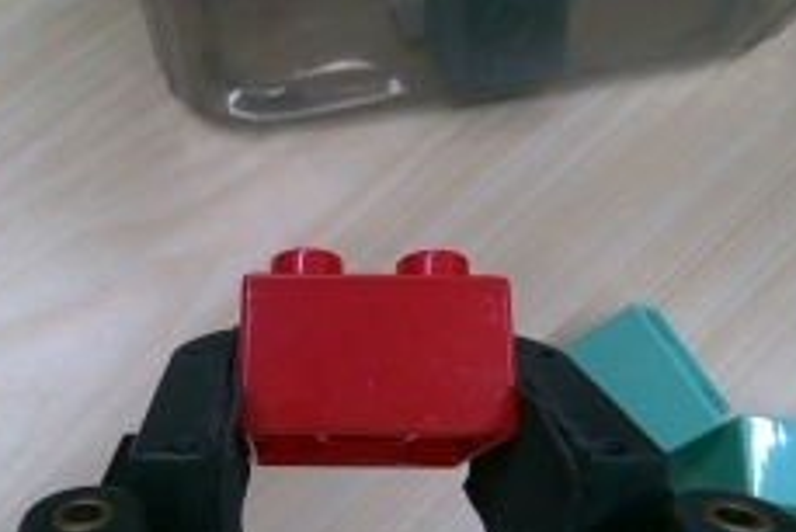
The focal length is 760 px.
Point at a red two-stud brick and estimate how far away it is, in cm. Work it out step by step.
Pixel: (373, 366)
Opposite edges: (237, 355), (515, 361)
Apparent span = √((515 − 237)² + (361 − 355)²) = 278 px
True span ≈ 3.4 cm
Depth = focal length × true span / apparent span = 760 × 3.4 / 278 = 9.3 cm
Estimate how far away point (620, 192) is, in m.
0.217
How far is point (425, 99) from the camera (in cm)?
22.4
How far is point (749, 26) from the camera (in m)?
0.215
